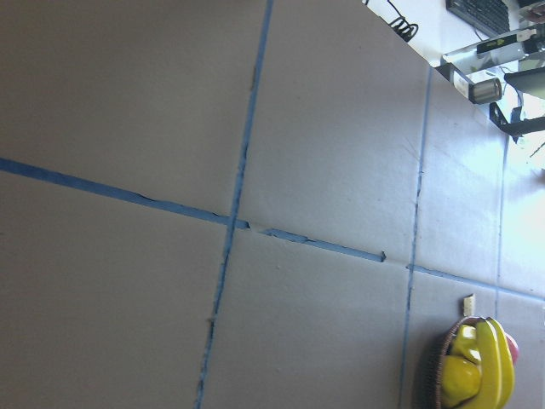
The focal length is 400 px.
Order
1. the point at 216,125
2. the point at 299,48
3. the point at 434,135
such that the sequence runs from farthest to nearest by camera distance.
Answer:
the point at 434,135 > the point at 299,48 > the point at 216,125

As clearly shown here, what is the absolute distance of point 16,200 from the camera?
0.313 m

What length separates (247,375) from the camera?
45.1 cm

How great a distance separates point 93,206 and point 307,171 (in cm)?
28.0

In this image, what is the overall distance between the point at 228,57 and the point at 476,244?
0.706 metres

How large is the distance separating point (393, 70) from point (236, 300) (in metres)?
0.491

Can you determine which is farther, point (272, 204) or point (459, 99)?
point (459, 99)

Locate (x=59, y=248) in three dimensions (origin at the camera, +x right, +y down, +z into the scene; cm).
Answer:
(-17.9, 3.5, 33.1)

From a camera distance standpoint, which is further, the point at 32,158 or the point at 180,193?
the point at 180,193

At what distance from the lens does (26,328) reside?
0.312 m

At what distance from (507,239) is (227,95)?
87.7 cm

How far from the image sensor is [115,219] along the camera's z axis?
1.190 ft

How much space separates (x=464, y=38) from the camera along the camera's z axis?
1156 mm

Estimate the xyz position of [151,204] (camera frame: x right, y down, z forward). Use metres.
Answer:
(-0.119, -0.003, 0.387)

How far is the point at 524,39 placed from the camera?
2.907 feet

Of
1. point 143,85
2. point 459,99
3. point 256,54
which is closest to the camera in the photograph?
point 143,85

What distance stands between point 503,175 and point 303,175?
729mm

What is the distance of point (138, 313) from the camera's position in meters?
0.372

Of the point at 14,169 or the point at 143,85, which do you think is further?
the point at 143,85

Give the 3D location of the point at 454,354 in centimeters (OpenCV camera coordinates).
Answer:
(32.2, 26.3, 70.2)

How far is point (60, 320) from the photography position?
32.9 centimetres

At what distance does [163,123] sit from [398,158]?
435mm

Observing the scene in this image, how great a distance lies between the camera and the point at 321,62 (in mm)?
565
